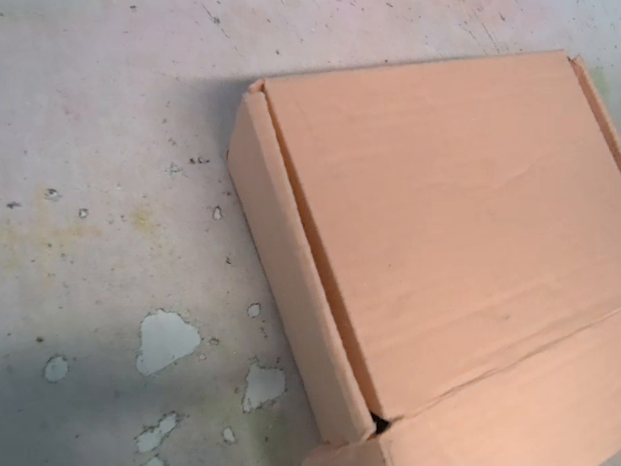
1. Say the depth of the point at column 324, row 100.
I'd say 15.0 cm.
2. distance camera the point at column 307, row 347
It's about 14.2 cm away.
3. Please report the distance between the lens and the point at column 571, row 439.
Estimated at 13.6 cm.
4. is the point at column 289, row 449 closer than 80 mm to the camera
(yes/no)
No.
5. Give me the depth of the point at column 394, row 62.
22.7 cm from the camera.
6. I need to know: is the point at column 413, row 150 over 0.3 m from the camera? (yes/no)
No.
